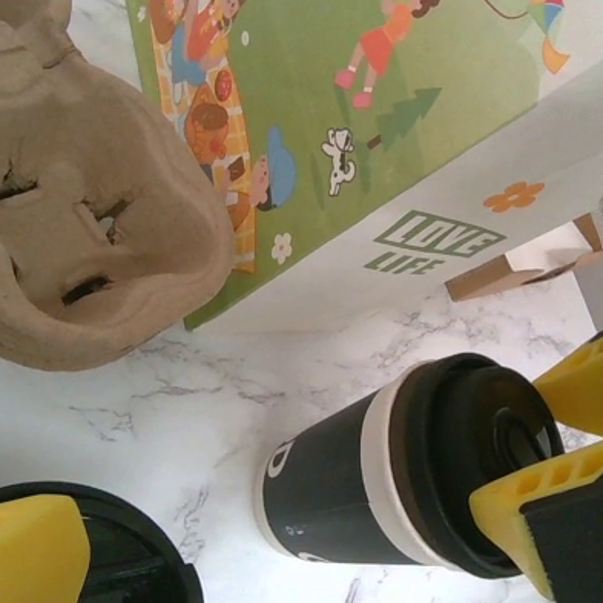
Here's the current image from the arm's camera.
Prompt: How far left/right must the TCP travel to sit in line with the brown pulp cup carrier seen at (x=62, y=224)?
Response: left 0.135 m

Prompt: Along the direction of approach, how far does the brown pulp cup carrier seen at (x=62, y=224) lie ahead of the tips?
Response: 0.166 m

